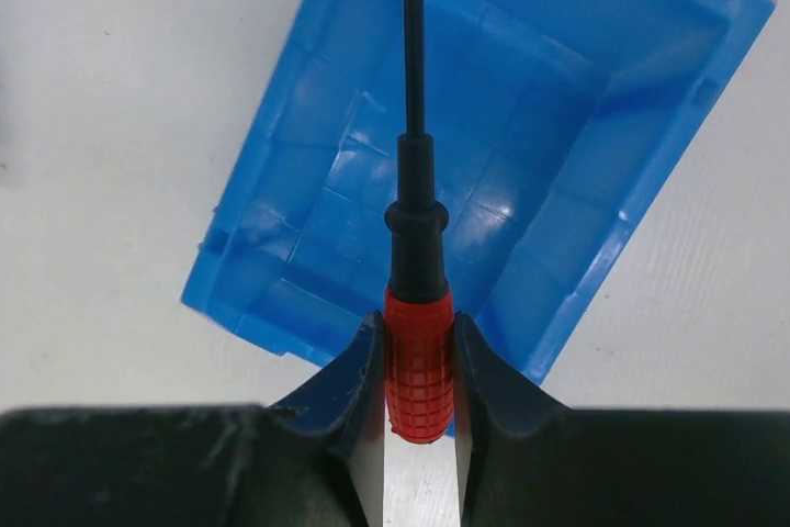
Find the left/right offset of the red handle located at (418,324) relative to the tips of the gripper.

left by 0.1 centimetres

